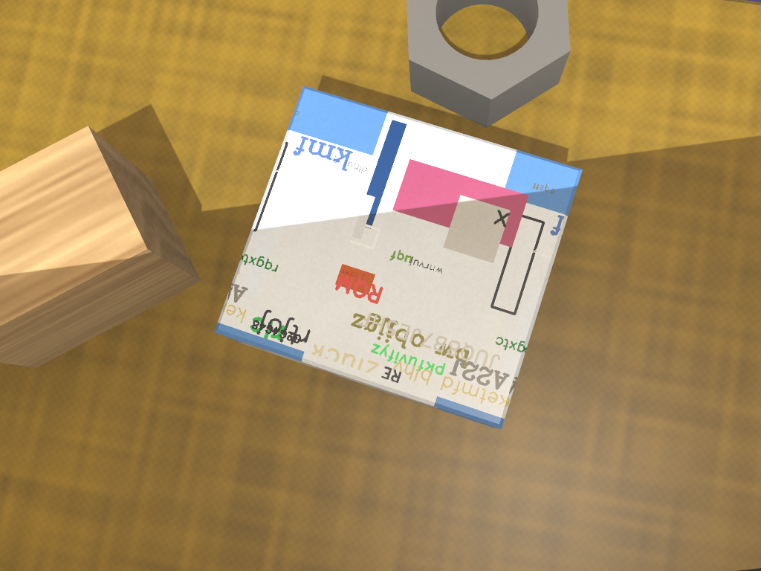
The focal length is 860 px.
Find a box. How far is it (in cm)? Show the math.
Position in the image: (400, 256)
Edges: (258, 211), (541, 299)
Apparent span = √((541 - 258)² + (299 - 211)²) = 296 px
Real span ≈ 6.5 cm
Distance = focal length × real span / apparent span = 860 × 6.5 / 296 = 18.9 cm
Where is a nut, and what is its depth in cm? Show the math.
Position in the image: (492, 79)
Edges: (409, 63), (565, 63)
Apparent span = 565 - 409 = 156 px
Real span ≈ 3.8 cm
Distance = focal length × real span / apparent span = 860 × 3.8 / 156 = 20.9 cm
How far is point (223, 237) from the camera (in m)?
0.223
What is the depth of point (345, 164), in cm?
19.2
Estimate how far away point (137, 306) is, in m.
0.214
